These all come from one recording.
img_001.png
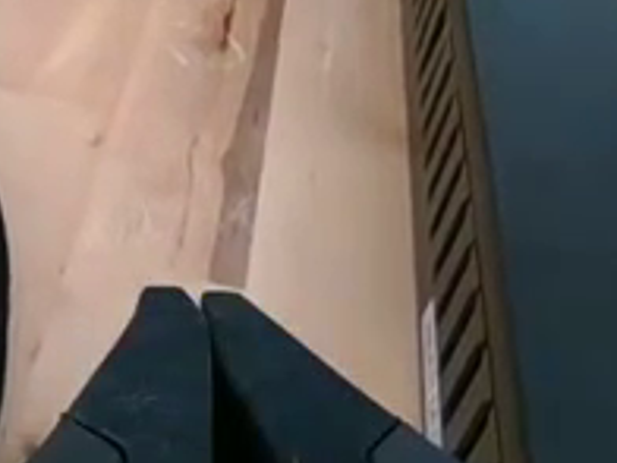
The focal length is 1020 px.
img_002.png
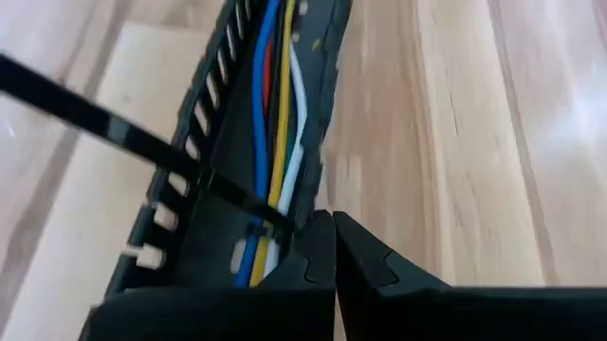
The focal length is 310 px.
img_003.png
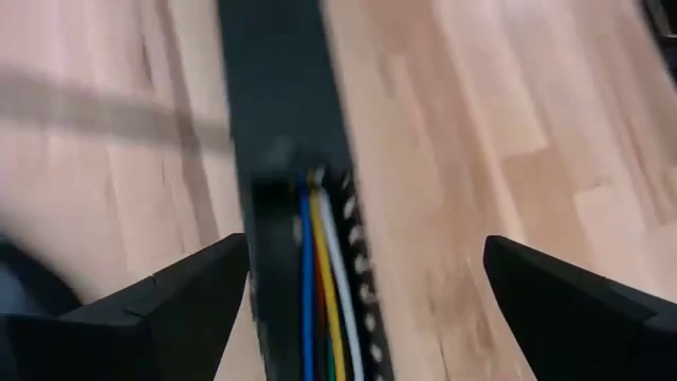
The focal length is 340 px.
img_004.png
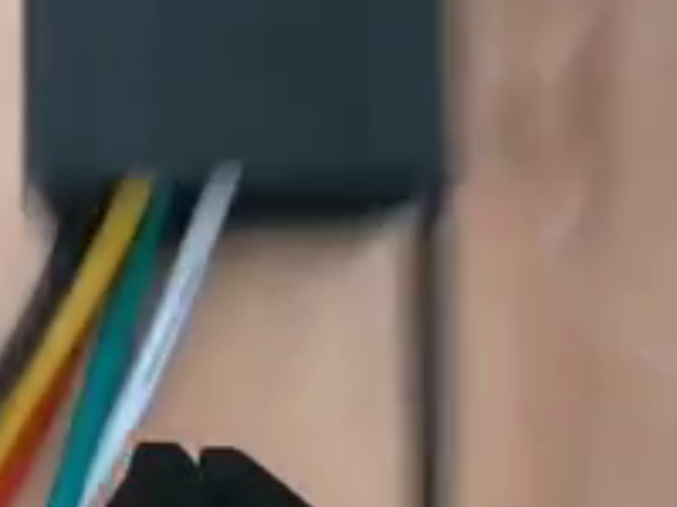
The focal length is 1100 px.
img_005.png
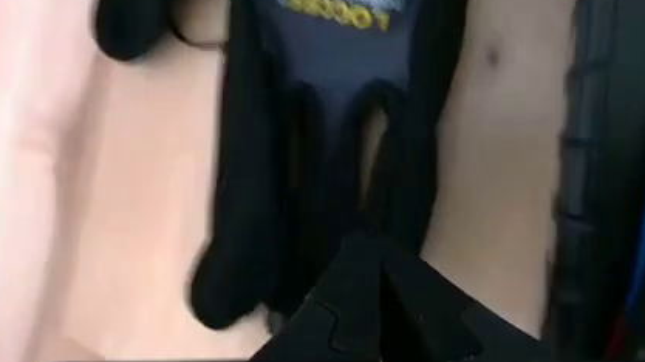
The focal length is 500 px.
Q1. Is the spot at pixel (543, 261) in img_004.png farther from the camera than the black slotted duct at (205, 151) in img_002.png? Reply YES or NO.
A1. YES

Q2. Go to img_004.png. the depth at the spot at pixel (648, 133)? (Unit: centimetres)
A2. 19.2 cm

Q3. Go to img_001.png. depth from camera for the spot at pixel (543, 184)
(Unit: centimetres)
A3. 22.9 cm

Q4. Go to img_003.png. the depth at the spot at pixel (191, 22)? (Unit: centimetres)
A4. 20.6 cm

